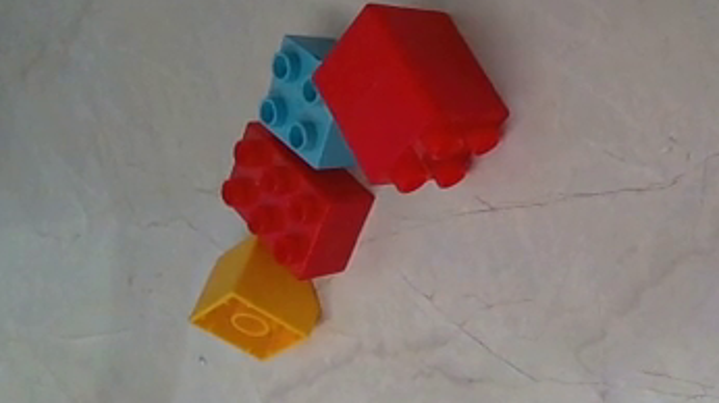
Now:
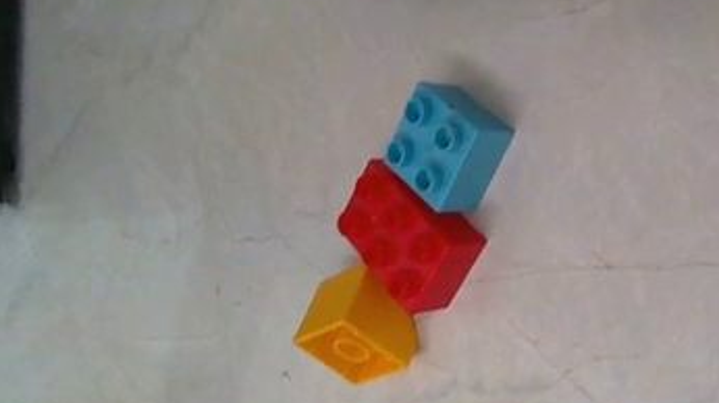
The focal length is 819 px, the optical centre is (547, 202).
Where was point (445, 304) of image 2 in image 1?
[341, 267]
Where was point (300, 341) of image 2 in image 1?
[195, 320]
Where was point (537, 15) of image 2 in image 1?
out of view
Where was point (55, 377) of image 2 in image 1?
out of view
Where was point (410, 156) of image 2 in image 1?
[283, 115]
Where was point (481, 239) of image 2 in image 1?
[368, 195]
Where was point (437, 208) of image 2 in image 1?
[316, 166]
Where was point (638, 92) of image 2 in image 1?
[503, 21]
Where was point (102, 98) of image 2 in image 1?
[4, 95]
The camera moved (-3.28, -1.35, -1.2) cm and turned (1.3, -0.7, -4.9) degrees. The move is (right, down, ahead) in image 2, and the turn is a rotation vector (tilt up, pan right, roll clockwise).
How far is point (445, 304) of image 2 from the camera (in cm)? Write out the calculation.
Same point in image 1: (341, 267)
Lens distortion: small
Without the rotation = (341, 267) rotated by (-1.3, 0.7, 4.9) degrees = (346, 268)
Disparity in x = 346 - 445 = -99 px
Pixels from centre = 346 - 547 = -201 px
Depth = (focal length * move right - pixels from centre * move ahead) / disparity = (819 * (-3.28) - (-201) * (-1.2)) / (-99) = (-2686.32 - 241.2) / (-99) = -2927.52 / (-99) = 29.6 cm
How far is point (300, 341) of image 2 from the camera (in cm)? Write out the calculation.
Same point in image 1: (195, 320)
Lens distortion: small
Without the rotation = (195, 320) rotated by (-1.3, 0.7, 4.9) degrees = (196, 308)
Disparity in x = 196 - 300 = -104 px
Pixels from centre = 196 - 547 = -351 px
Depth = (focal length * move right - pixels from centre * move ahead) / disparity = (819 * (-3.28) - (-351) * (-1.2)) / (-104) = (-2686.32 - 421.2) / (-104) = -3107.52 / (-104) = 29.9 cm
